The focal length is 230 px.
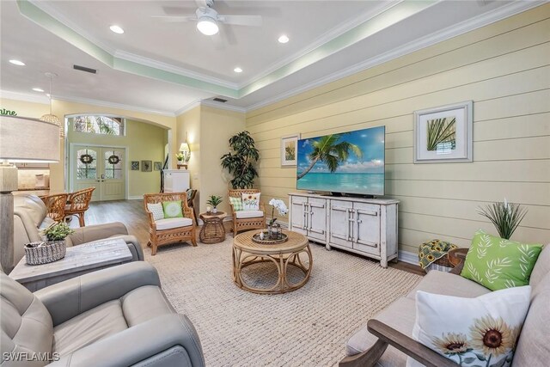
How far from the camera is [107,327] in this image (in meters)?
1.21

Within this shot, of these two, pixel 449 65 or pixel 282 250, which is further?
pixel 449 65

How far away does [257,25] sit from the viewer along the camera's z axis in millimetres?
2760

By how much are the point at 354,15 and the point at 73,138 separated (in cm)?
1064

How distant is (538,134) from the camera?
2357 mm

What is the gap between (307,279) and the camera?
2.64 meters

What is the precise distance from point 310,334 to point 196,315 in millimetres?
1013

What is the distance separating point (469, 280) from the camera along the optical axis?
1.74m

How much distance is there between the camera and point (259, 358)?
63.1 inches

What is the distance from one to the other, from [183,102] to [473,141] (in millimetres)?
5697

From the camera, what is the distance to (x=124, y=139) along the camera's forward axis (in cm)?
1014

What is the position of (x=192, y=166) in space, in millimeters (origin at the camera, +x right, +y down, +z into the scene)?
(-2103, -440, 6004)

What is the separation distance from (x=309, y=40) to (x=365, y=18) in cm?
84

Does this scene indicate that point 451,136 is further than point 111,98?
No

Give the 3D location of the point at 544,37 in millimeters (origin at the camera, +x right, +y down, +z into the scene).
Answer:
(2679, -1453, 2330)

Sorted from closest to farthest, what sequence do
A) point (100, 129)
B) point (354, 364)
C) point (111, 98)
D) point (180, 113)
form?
point (354, 364)
point (111, 98)
point (180, 113)
point (100, 129)

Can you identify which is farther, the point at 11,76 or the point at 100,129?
the point at 100,129

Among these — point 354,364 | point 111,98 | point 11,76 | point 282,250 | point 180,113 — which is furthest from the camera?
point 180,113

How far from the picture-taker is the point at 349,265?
3.21 meters

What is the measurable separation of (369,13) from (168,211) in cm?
412

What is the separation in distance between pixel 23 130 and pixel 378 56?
4004 mm

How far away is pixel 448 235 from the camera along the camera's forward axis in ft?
9.66

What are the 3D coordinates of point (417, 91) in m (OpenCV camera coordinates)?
(1.93, -1.25, 3.18)
